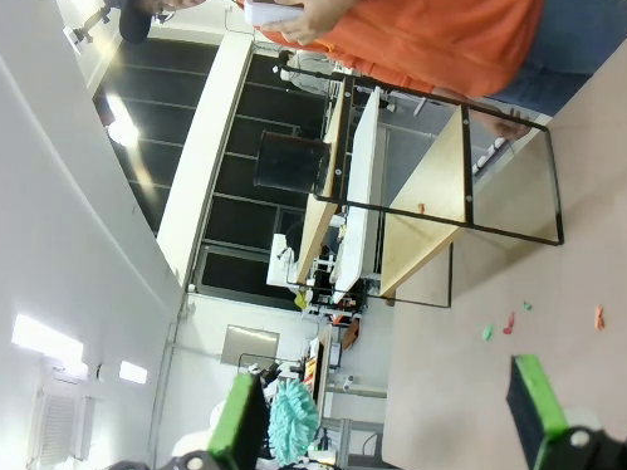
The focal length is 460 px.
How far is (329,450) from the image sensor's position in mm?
2202

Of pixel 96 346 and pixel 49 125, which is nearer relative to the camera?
pixel 49 125

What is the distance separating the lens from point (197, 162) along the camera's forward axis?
4.701 meters

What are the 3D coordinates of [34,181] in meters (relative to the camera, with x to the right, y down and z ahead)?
(-1.552, -0.305, 2.218)

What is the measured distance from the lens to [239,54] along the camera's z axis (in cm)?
491.4

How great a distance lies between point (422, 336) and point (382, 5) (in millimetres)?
842

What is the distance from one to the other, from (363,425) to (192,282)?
8.777 ft

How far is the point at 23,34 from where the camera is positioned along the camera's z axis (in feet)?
5.786

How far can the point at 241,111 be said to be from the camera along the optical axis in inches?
196.05

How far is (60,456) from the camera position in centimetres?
262.7

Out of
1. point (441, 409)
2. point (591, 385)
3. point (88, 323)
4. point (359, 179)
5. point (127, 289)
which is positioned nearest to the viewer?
point (591, 385)

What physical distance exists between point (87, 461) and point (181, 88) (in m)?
3.850

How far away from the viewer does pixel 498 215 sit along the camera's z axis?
0.840 m

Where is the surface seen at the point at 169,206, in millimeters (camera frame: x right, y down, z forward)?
(-1506, -299, 4613)

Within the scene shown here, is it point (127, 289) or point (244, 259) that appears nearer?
point (127, 289)

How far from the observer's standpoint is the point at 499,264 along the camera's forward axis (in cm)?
79.4

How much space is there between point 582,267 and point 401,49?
439 millimetres

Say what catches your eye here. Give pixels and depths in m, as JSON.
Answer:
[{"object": "shelf", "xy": [434, 182], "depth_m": 0.682}]
